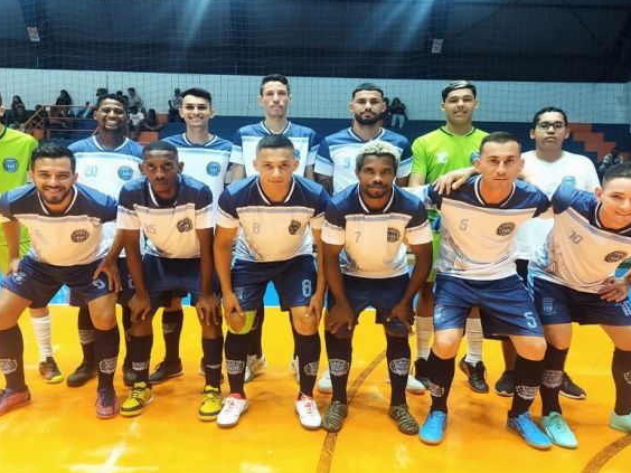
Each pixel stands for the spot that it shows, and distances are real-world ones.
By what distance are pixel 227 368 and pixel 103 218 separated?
1261 millimetres

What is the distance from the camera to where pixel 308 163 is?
3.89m

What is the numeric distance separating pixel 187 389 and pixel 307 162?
1926 millimetres

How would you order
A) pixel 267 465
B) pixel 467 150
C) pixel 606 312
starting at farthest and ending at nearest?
pixel 467 150, pixel 606 312, pixel 267 465

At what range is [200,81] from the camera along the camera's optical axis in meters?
15.8

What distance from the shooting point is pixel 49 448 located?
2.67 meters

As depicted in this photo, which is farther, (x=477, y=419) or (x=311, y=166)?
(x=311, y=166)

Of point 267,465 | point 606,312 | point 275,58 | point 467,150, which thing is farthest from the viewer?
point 275,58

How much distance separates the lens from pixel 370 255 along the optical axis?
305cm

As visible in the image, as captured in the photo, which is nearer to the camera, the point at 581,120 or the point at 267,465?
the point at 267,465

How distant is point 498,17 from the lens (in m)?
15.8

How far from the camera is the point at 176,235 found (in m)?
3.22

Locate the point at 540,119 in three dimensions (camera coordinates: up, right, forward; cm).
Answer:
(81, 156, 346)

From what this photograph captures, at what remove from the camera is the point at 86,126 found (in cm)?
1455

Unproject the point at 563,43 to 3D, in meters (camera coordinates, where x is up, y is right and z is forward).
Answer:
(6.30, 8.05, 16.24)

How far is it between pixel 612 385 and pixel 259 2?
14.6 m

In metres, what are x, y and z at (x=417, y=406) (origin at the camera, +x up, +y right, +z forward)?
(-1.14, 0.69, 3.36)

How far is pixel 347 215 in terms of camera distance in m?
2.96

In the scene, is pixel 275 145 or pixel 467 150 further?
pixel 467 150

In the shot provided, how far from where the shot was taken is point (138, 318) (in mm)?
3209

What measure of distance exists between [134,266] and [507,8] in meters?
16.2

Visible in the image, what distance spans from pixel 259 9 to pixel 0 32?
8.27 meters

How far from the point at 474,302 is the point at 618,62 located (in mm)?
17256
